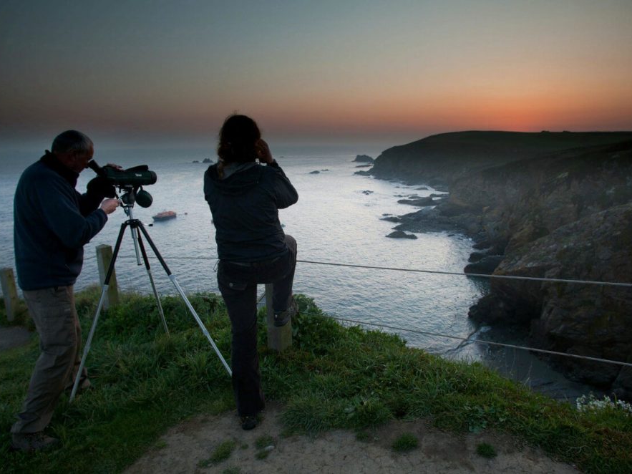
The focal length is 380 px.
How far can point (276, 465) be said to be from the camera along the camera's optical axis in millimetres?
3200

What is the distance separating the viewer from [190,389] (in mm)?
4357

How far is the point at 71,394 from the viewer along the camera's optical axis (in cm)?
412

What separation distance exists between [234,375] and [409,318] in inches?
809

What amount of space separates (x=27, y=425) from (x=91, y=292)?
7.73 metres

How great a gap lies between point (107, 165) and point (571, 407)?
17.1 ft

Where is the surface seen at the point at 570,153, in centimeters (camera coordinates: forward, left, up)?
(4669, -3107, 1016)

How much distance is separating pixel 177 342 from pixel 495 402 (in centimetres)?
390

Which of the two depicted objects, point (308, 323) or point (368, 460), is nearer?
point (368, 460)

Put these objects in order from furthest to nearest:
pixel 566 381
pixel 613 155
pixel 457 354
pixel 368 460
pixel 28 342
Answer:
pixel 613 155, pixel 457 354, pixel 566 381, pixel 28 342, pixel 368 460

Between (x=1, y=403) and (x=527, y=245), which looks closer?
(x=1, y=403)

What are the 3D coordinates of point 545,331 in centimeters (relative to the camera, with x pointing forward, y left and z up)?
(1688, -1014, -416)

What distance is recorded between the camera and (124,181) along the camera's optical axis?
399cm

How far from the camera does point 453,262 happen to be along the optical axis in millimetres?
33364

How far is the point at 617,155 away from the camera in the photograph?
28.2 metres

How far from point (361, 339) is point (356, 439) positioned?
2074 millimetres

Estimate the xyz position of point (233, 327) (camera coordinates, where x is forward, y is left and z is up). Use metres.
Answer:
(3.62, 0.78, -0.86)

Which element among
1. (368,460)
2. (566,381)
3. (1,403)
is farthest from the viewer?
(566,381)

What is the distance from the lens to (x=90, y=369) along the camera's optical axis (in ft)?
15.9

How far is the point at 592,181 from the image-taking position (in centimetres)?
2773

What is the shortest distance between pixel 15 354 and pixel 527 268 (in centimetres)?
2014

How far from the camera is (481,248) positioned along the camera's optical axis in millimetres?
37644

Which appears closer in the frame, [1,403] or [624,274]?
[1,403]
